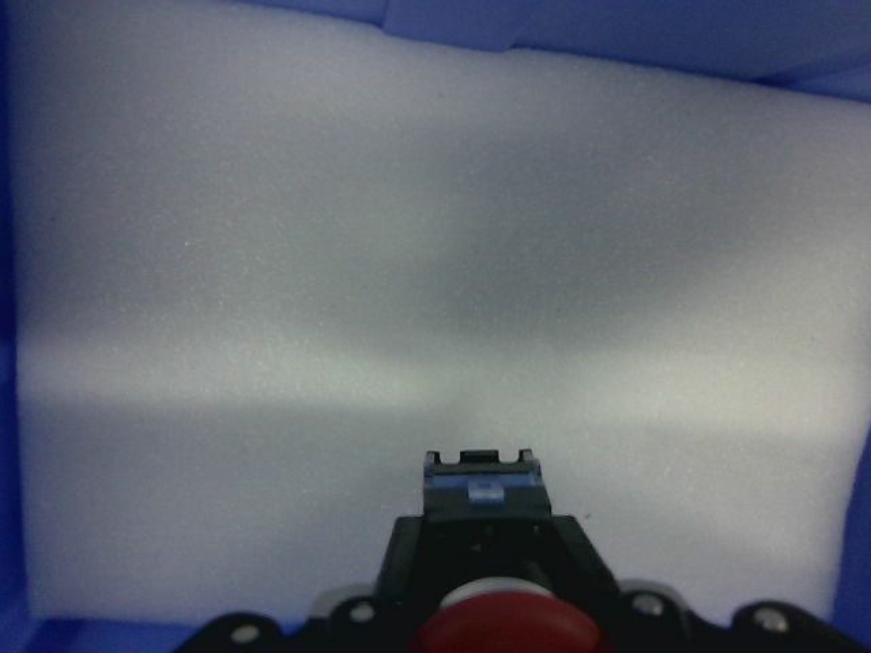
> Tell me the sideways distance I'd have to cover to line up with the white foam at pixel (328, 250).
Approximately 1.7 inches to the left.
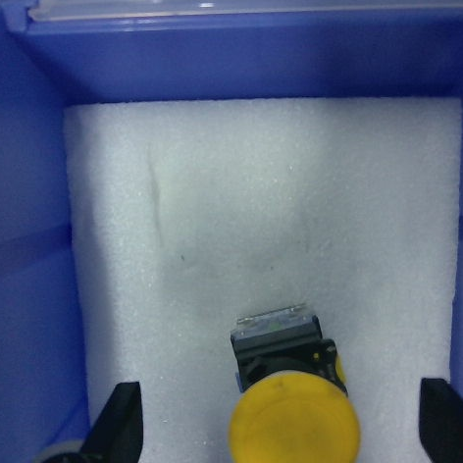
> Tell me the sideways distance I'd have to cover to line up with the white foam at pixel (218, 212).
Approximately 0.9 inches to the left.
